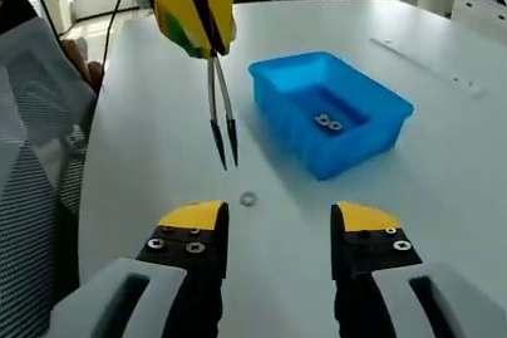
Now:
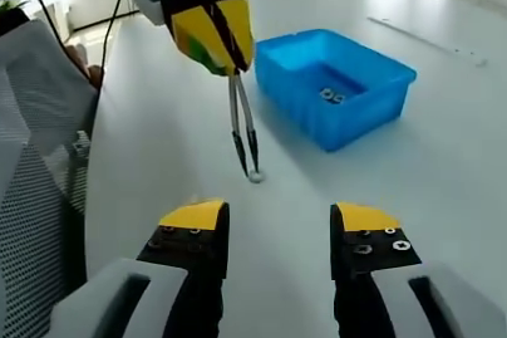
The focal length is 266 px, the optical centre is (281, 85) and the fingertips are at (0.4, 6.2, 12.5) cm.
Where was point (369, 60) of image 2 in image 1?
[368, 90]
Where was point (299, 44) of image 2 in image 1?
[300, 67]
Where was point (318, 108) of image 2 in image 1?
[313, 135]
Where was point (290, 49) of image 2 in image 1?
[290, 71]
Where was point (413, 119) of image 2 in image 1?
[408, 151]
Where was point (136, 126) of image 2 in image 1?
[133, 134]
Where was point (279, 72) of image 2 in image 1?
[277, 93]
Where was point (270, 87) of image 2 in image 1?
[267, 108]
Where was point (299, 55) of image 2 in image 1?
[298, 78]
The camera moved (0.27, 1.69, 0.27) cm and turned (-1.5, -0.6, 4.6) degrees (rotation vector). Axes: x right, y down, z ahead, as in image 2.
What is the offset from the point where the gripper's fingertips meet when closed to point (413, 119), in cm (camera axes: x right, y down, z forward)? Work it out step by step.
Same point in image 1: (408, 151)
Lens distortion: too large to triangulate
Estimated depth ~ 26.4 cm
Right of the camera ~ 14.5 cm
Down from the camera ~ 3.8 cm
From the fingertips = (right, down, depth) - fingertips = (14.5, 3.8, 26.4) - (0.4, 6.2, 12.5) = (14.1, -2.4, 13.9) cm
Between the fingers? no
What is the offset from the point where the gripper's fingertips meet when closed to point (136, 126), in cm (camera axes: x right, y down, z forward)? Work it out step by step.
Same point in image 1: (133, 134)
Lens distortion: too large to triangulate
Estimated depth ~ 27.1 cm
Right of the camera ~ -16.7 cm
Down from the camera ~ 4.7 cm
From the fingertips = (right, down, depth) - fingertips = (-16.7, 4.7, 27.1) - (0.4, 6.2, 12.5) = (-17.1, -1.5, 14.6) cm
Between the fingers? no
